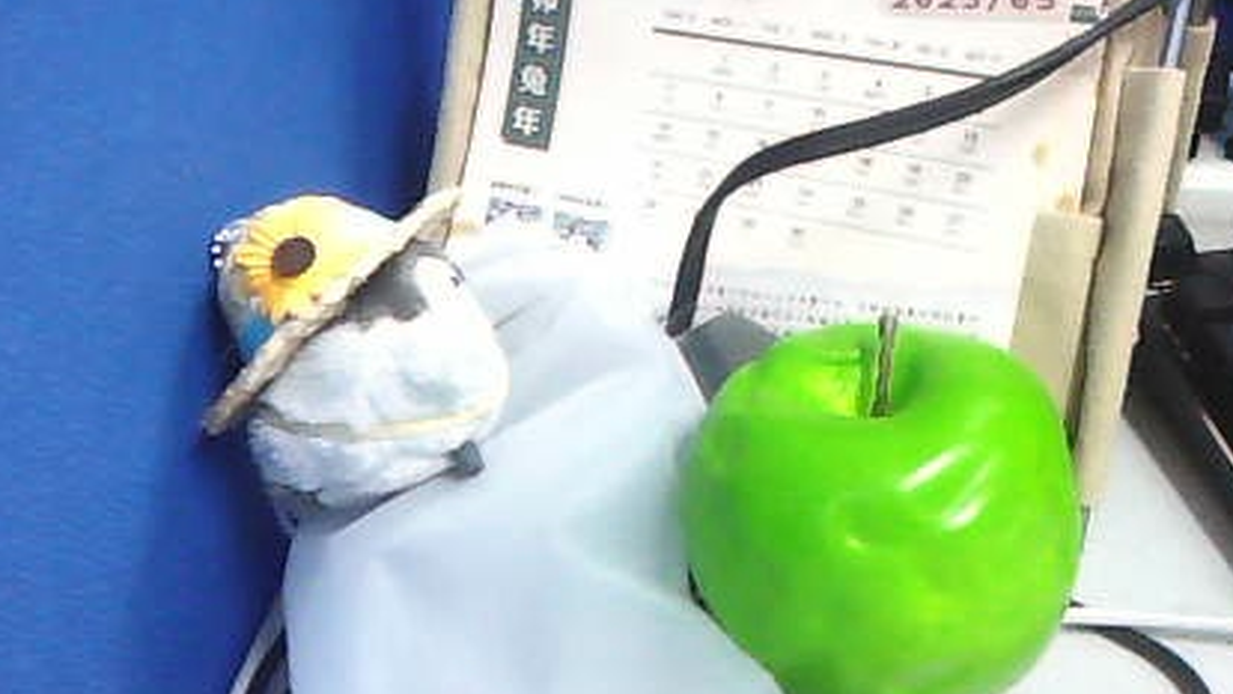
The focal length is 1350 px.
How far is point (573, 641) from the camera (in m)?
0.256
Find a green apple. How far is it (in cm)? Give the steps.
Position in the image: (889, 558)
Edges: (686, 527), (1079, 527)
Span in pixels = 1079 - 686 = 393 px
True span ≈ 7.7 cm
Depth = focal length · true span / span in pixels = 1350 · 7.7 / 393 = 26.5 cm
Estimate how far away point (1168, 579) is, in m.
0.329
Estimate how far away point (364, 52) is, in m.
0.400
